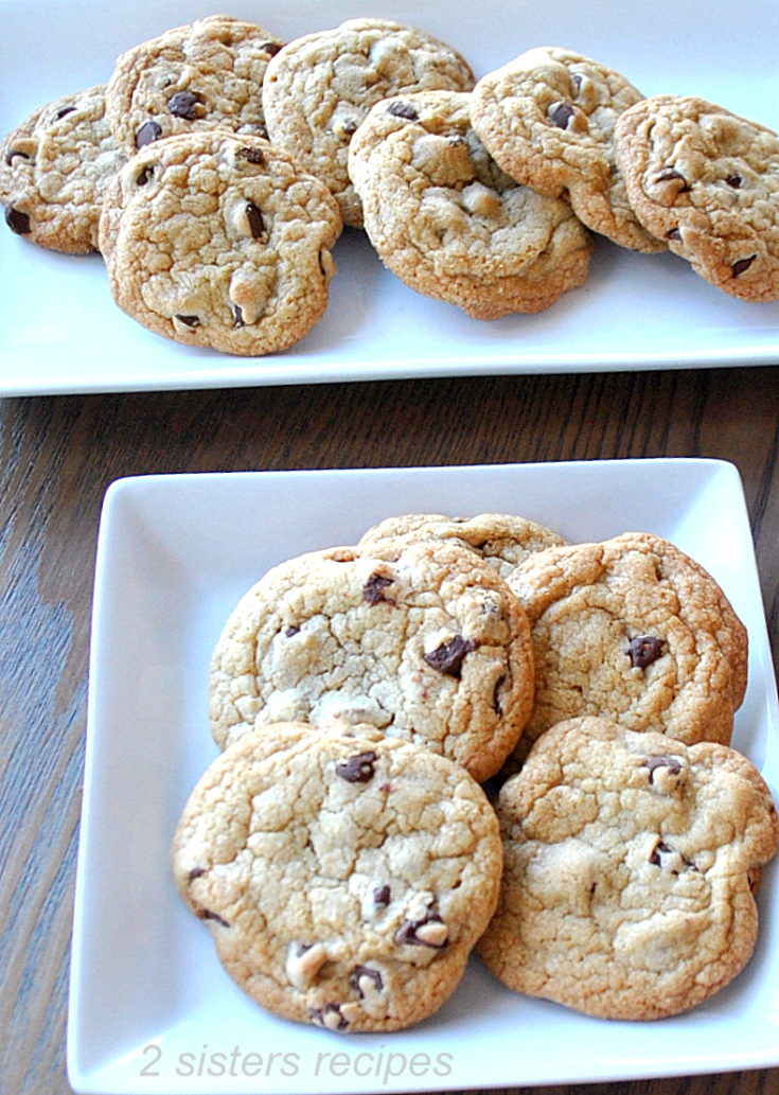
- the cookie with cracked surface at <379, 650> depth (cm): 42.9
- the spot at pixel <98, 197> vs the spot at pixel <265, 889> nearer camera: spot at pixel <265, 889>
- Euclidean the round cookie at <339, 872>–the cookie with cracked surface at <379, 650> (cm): 5.6
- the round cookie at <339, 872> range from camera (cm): 40.2
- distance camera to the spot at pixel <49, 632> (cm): 49.4
